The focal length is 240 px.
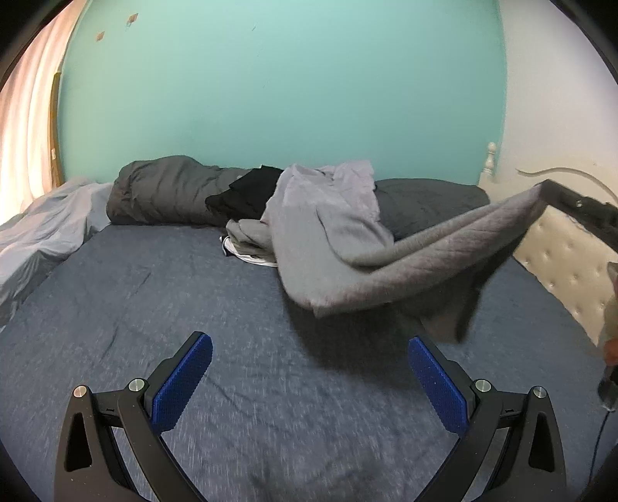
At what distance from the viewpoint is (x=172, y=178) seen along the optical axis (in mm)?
727

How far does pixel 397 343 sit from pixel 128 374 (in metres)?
0.533

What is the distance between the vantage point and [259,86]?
2.727ft

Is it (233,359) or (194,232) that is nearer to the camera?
(233,359)

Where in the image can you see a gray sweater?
(425, 263)

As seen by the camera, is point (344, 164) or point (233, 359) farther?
point (344, 164)

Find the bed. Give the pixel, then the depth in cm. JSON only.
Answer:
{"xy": [155, 309], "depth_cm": 45.0}

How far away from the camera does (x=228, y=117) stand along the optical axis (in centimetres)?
89.0

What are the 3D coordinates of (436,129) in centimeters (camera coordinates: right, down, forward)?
(64.9, -68.0, 95.1)

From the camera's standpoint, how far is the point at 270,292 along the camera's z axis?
56.4 cm

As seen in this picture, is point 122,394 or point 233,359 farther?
point 233,359

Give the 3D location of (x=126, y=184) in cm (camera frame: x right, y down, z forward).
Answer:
(-68.2, -29.3, 66.7)

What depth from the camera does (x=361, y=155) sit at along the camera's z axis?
3.338ft

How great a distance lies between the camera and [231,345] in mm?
415

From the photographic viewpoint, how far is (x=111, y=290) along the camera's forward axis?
18.09 inches

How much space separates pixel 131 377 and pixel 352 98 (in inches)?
48.12

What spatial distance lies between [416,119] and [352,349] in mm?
1092

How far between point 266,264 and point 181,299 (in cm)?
25.5

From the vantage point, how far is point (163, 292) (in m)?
0.502
